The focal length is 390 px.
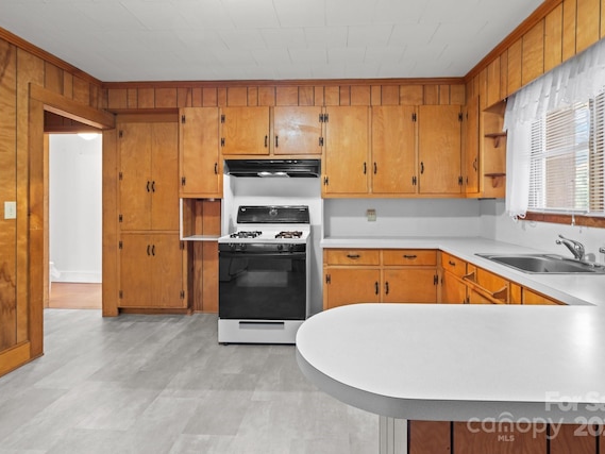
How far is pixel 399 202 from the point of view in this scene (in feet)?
13.5

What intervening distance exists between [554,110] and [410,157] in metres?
1.31

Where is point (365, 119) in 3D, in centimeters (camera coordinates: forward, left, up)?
(378, -61, 104)

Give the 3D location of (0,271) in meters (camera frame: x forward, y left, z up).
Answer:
(2.83, 2.13, -0.32)

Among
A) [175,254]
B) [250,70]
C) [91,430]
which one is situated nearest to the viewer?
[91,430]

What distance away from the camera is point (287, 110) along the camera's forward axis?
3.83 meters

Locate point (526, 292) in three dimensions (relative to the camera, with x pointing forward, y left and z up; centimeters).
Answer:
(193, -113, -33)

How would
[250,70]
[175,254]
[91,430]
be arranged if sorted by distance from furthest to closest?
[175,254]
[250,70]
[91,430]

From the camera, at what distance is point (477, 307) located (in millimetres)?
1189

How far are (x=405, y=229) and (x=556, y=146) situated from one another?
5.55ft

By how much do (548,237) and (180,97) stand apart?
3.52 m

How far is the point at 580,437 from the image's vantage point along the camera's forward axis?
2.51 ft

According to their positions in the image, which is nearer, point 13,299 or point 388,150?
point 13,299

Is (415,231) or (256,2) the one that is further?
(415,231)

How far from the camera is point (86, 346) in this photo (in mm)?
3414

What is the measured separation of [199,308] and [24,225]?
1.93 meters

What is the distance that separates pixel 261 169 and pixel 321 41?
135cm

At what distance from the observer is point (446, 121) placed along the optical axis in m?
3.73

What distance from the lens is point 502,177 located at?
3.34 meters

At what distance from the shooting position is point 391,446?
2.82 ft

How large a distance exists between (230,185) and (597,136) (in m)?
3.07

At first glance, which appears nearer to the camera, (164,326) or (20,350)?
(20,350)

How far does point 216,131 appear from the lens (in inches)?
154
